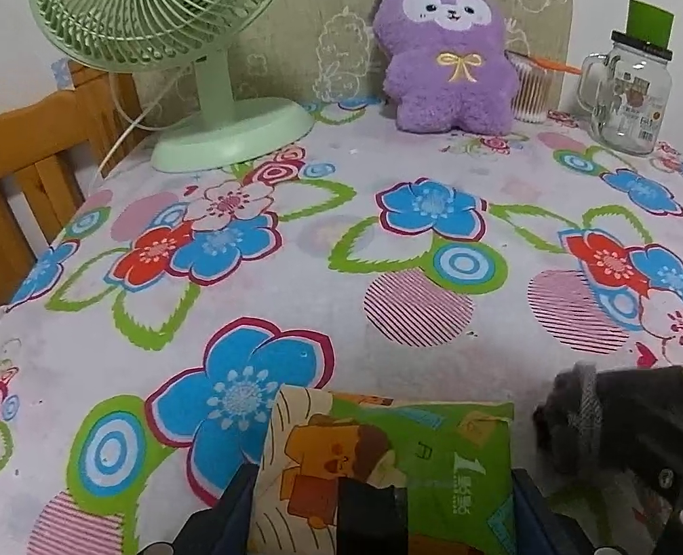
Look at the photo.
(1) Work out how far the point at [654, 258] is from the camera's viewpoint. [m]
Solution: 0.228
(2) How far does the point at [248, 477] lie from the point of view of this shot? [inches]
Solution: 3.9
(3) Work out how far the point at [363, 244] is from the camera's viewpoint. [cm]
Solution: 24.6
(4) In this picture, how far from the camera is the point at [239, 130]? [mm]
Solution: 377
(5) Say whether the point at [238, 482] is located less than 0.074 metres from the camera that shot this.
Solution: Nope
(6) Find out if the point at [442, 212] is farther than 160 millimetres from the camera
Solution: Yep
